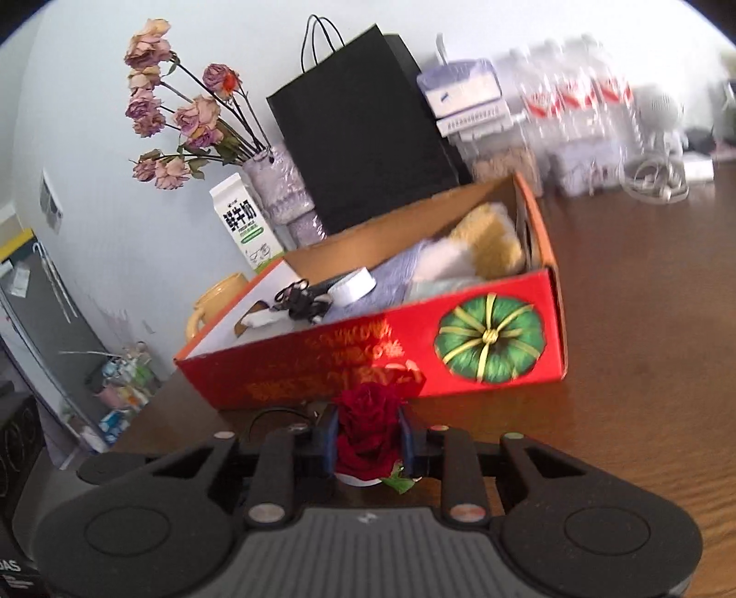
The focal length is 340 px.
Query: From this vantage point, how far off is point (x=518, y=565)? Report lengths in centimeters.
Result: It's roughly 4.1cm from the lens.
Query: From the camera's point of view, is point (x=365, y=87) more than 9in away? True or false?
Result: true
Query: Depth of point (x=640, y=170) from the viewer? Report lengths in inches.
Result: It's 12.4in away.
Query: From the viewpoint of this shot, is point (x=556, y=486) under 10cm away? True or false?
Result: true
